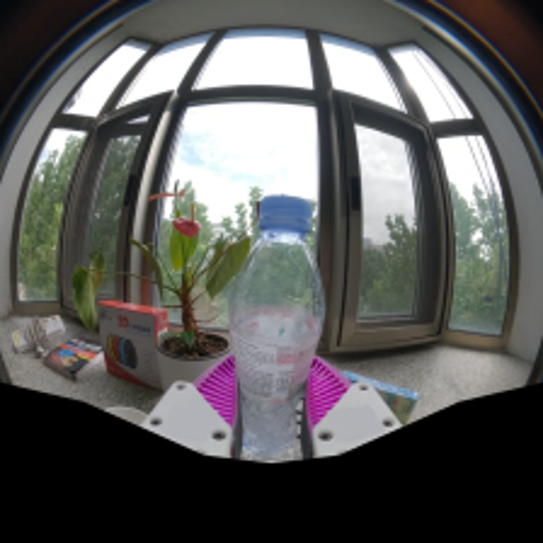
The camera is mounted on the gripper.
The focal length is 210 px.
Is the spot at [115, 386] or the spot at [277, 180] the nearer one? the spot at [115, 386]
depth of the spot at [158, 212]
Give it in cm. 72.3 centimetres
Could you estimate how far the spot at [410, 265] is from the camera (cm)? 78.6 centimetres
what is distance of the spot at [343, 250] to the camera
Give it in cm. 66.7 centimetres
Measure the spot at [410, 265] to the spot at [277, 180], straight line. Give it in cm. 67.0 centimetres
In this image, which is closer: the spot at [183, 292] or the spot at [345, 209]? the spot at [183, 292]
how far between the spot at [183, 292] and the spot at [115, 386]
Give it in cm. 33.9 centimetres
